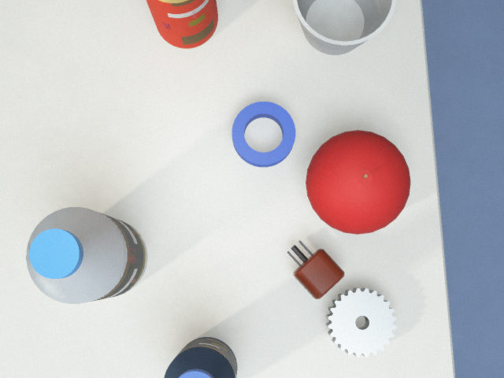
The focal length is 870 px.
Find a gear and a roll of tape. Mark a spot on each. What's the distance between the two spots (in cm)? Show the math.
Gear: pixel (372, 326), depth ≈ 68.7 cm
Roll of tape: pixel (273, 115), depth ≈ 70.7 cm
Offset in the image plane ≈ 18.7 cm
Depth offset = 70.7 - 68.7 = 2.0 cm
Total distance = √(offset in the image plane² + depth offset²) = √(18.7² + 2.0²) = 18.8 cm
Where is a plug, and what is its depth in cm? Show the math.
Location: (316, 271)
Edges: (297, 280), (326, 253)
Apparent size = √((326 - 297)² + (280 - 253)²) = 40 px
Physical size ≈ 3.1 cm
Distance from the camera = focal length × physical size / apparent size = 870 × 3.1 / 40 = 67.4 cm
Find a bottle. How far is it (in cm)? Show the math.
Location: (85, 256)
Edges: (86, 208), (86, 302)
Apparent size = 302 - 208 = 94 px
Physical size ≈ 6.2 cm
Distance from the camera = focal length × physical size / apparent size = 870 × 6.2 / 94 = 57.4 cm
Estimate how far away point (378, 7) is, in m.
0.691
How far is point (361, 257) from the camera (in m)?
0.715
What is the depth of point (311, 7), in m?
0.730
